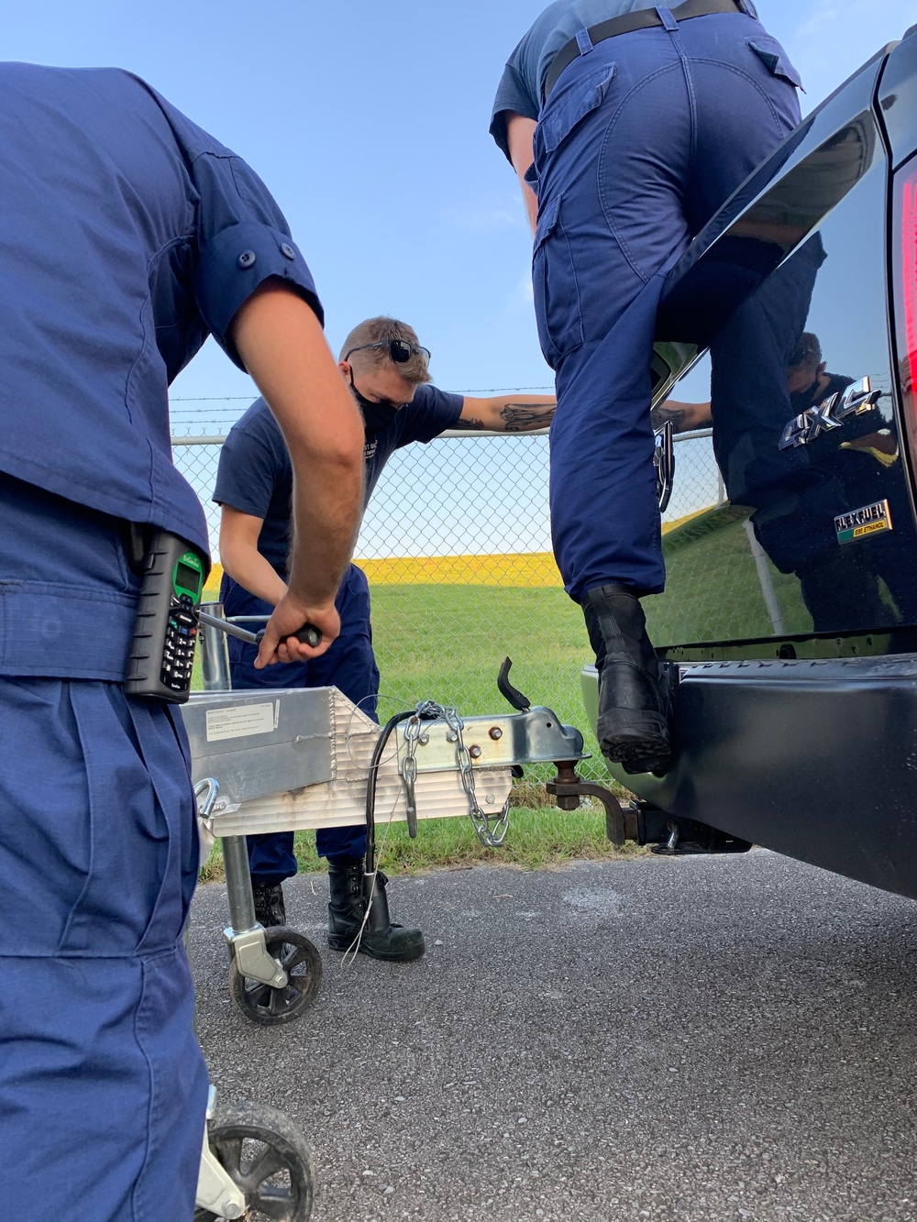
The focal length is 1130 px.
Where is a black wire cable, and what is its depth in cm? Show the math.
Location: (372, 786)
Endpoints: (366, 872), (396, 712)
Size in pixels = sqrt((396 - 366)^2 + (872 - 712)^2) = 163 px
Real size: about 26.1 cm
Depth = focal length * real size / size in pixels = 1130 * 26.1 / 163 = 180.9 cm
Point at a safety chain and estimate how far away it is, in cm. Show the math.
Location: (466, 774)
Endpoints: (414, 710), (494, 847)
Size in pixels = sqrt((494 - 414)^2 + (847 - 710)^2) = 159 px
Real size: about 26.2 cm
Depth = focal length * real size / size in pixels = 1130 * 26.2 / 159 = 186.2 cm
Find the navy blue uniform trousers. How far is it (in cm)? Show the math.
Location: (623, 248)
Endpoints: (568, 590), (681, 23)
Size in pixels = sqrt((681 - 568)^2 + (590 - 23)^2) = 578 px
Real size: about 86.9 cm
Depth = focal length * real size / size in pixels = 1130 * 86.9 / 578 = 169.9 cm
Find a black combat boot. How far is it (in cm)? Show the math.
Location: (627, 681)
Endpoints: (611, 583), (647, 771)
Size in pixels = sqrt((647 - 611)^2 + (771 - 583)^2) = 191 px
Real size: about 26.6 cm
Depth = focal length * real size / size in pixels = 1130 * 26.6 / 191 = 157.4 cm
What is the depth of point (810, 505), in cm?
137.6
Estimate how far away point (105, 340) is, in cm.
105.0
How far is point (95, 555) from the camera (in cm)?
103.4
